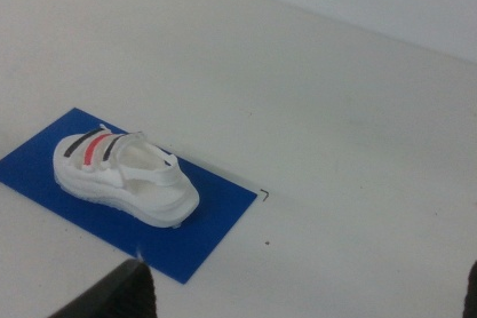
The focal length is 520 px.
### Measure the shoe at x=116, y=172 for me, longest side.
Approx. 11.8 cm

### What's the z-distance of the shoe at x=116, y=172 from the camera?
Approx. 36.8 cm

